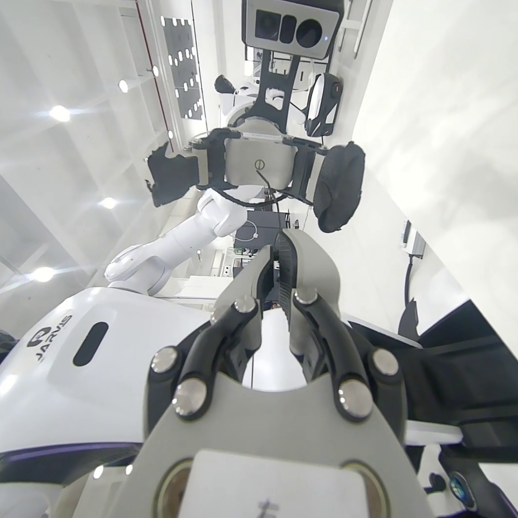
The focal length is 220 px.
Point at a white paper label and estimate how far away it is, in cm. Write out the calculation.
Location: (225, 484)
Edge pixels: (188, 483), (363, 483)
Apparent size = 363 − 188 = 175 px
Real size ≈ 3.6 cm
Depth = focal length × real size ÷ apparent size = 220 × 3.6 ÷ 175 = 4.5 cm
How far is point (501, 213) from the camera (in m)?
0.235
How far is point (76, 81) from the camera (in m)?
4.197
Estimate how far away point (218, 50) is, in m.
5.604
